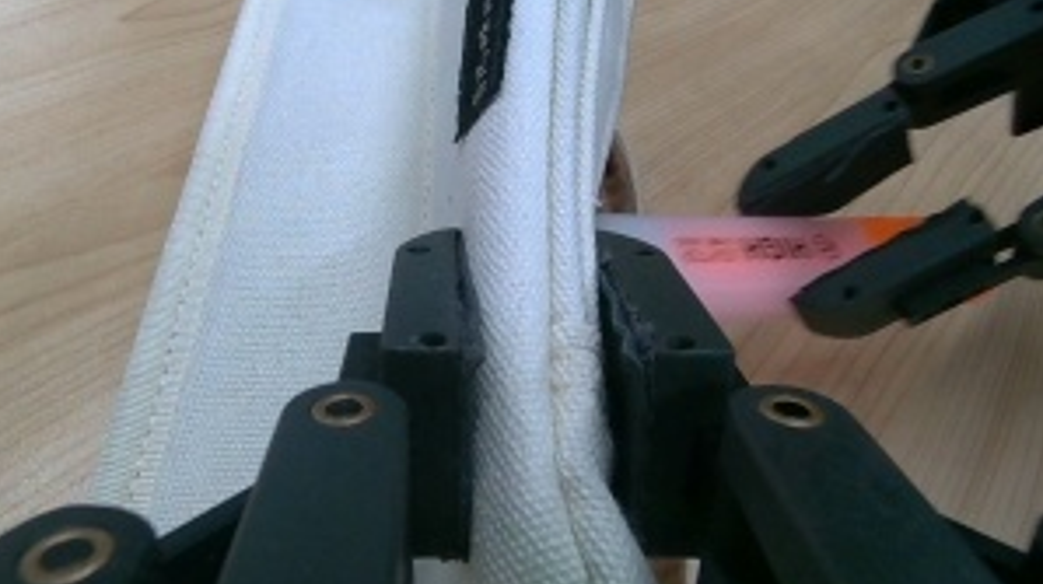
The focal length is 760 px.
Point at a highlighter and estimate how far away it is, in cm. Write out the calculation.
Location: (764, 257)
Edges: (763, 218), (763, 316)
Size in pixels = 316 - 218 = 98 px
Real size ≈ 2.3 cm
Distance from the camera = focal length * real size / size in pixels = 760 * 2.3 / 98 = 17.8 cm
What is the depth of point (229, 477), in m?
0.14
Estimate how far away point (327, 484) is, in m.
0.07
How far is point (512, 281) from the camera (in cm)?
10.0
